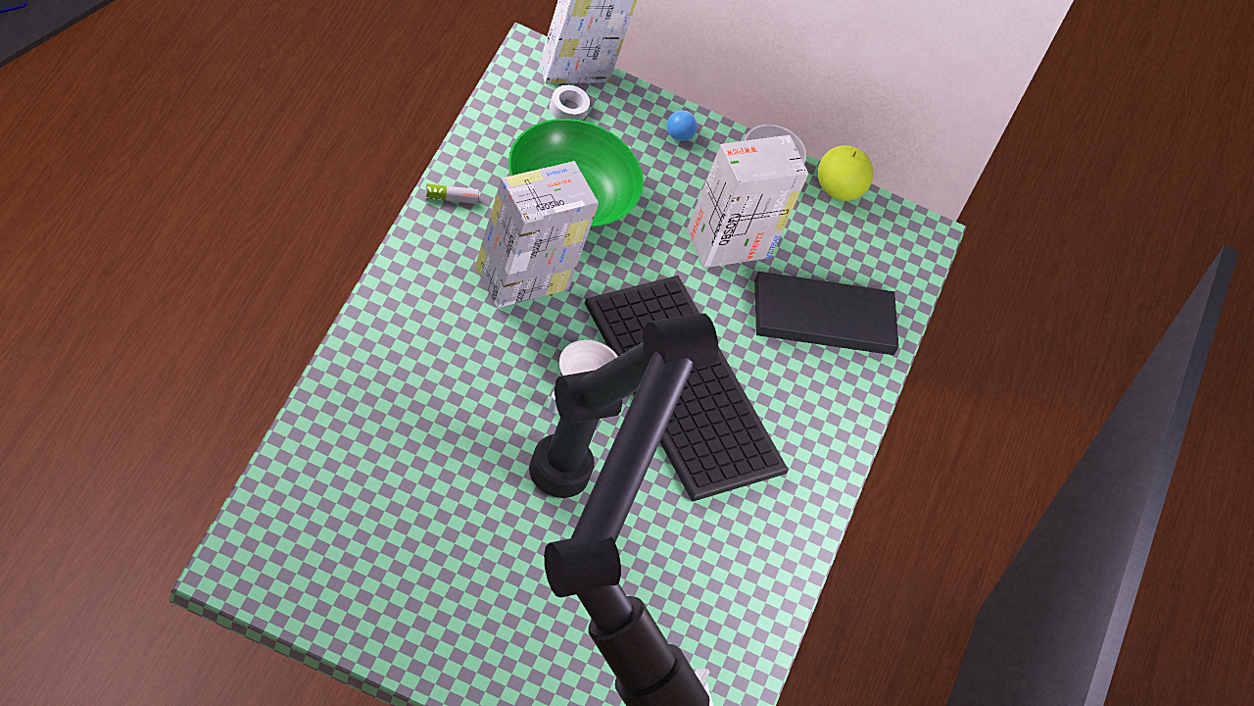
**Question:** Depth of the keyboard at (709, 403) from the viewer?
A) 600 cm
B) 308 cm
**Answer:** B)

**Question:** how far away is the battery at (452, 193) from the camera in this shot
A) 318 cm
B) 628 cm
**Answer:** A)

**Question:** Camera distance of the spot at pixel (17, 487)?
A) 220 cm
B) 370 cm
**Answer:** B)

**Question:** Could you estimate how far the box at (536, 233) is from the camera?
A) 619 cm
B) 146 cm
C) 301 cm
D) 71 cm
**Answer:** C)

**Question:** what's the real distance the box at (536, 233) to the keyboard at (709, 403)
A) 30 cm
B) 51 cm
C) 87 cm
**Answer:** A)

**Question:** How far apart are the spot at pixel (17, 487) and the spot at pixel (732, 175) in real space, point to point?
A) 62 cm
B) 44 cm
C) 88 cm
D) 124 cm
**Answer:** D)

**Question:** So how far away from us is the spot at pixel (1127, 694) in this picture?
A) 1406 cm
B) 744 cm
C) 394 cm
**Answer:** C)

